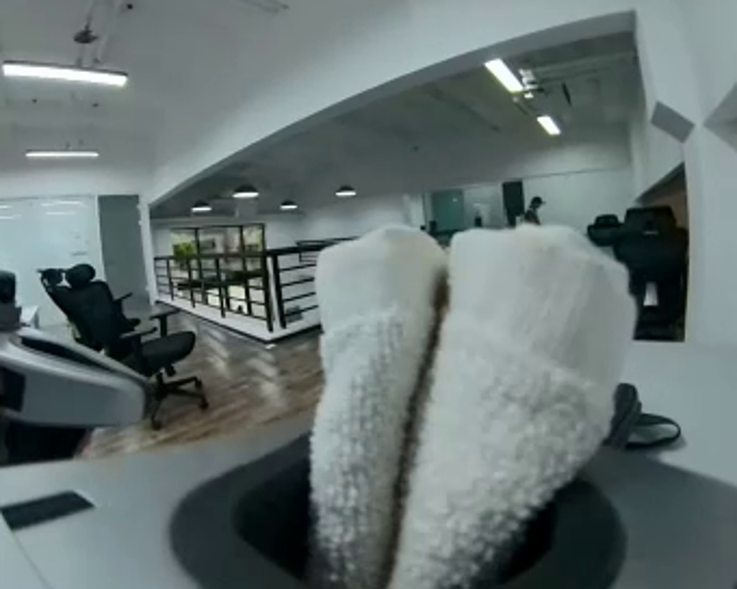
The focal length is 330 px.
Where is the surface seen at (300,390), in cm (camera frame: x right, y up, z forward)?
(-51.3, -72.4, 243.8)

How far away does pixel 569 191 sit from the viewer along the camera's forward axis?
16.146 ft

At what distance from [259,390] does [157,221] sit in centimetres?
546.4

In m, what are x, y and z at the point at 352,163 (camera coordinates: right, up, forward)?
(-0.337, 2.424, 5.770)

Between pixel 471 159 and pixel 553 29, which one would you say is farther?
pixel 471 159

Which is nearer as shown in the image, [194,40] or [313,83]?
[313,83]

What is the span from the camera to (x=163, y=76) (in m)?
3.592

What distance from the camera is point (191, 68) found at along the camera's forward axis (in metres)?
3.522

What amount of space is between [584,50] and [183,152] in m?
5.717

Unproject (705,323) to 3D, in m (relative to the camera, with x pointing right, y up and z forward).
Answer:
(1.398, -0.174, 0.967)

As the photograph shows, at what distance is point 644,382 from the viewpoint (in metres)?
0.537

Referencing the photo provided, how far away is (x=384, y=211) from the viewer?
5523 millimetres

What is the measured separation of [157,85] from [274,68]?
8.239 feet

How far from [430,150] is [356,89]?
12.705ft

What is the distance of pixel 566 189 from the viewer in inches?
194.49

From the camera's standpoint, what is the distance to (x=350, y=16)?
6.637 feet

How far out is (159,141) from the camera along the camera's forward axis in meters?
5.214

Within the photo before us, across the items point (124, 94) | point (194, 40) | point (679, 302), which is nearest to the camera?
point (679, 302)

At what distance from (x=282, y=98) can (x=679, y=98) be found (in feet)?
9.842

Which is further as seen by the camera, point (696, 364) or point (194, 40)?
point (194, 40)

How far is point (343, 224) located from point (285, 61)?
3.422m

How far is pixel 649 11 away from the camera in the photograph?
0.816 m

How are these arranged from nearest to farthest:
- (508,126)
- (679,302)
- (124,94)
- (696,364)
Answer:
(696,364) < (679,302) < (124,94) < (508,126)
